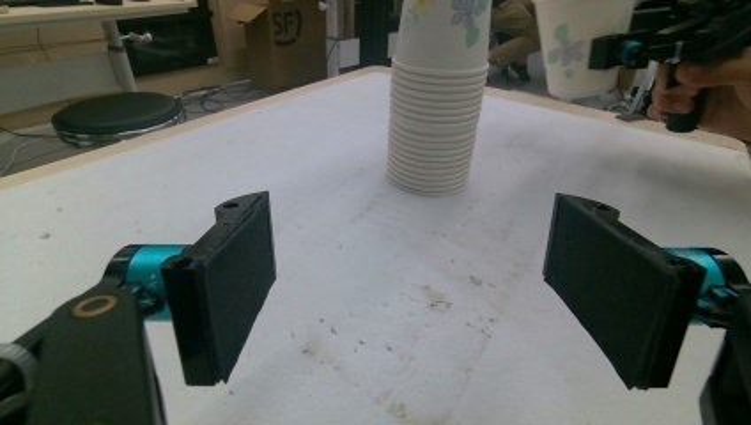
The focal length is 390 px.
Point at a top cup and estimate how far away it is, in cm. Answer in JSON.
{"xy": [445, 27], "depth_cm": 24.9}
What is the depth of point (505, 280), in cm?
23.4
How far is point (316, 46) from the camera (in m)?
2.645
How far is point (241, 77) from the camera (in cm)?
279.3
